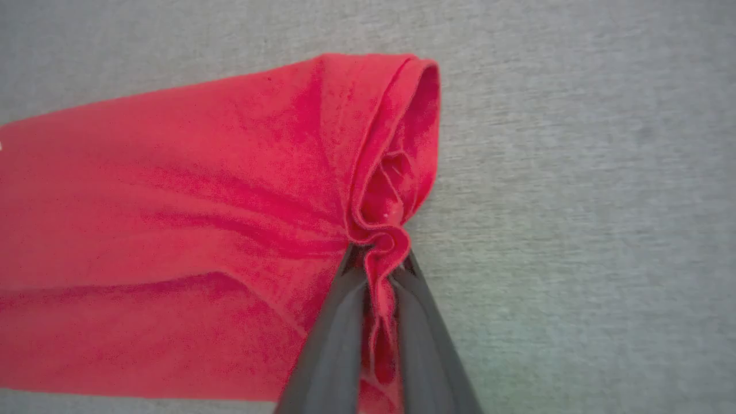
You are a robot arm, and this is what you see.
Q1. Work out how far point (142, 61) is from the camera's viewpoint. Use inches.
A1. 5.5 in

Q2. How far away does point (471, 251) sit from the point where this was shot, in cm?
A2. 9.9 cm

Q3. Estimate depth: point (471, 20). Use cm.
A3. 11.0 cm

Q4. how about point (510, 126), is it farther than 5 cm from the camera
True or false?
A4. true

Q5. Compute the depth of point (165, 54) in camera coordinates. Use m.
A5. 0.136 m

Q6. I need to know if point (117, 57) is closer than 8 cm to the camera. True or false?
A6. false

